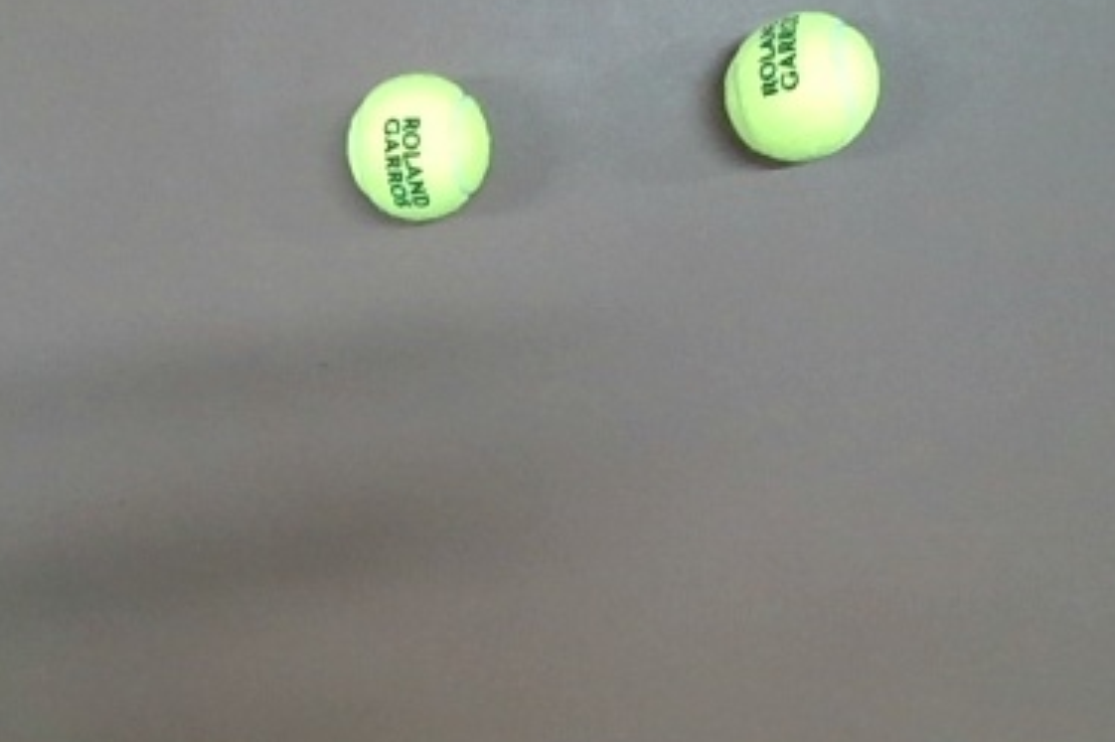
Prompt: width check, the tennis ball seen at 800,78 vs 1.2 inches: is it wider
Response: Yes

